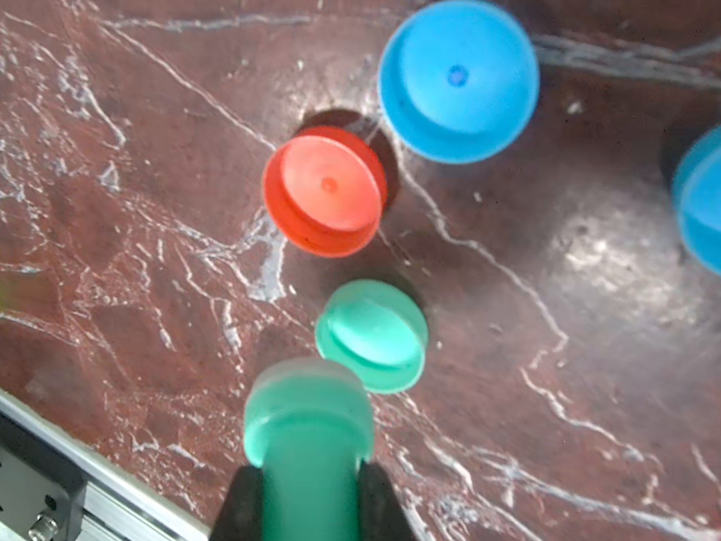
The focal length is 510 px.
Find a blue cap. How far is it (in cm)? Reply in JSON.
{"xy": [458, 66], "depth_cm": 9.2}
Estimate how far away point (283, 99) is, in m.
0.111
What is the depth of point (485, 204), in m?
0.104
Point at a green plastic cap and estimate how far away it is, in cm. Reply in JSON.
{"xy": [372, 333], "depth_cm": 12.5}
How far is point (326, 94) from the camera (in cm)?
10.7
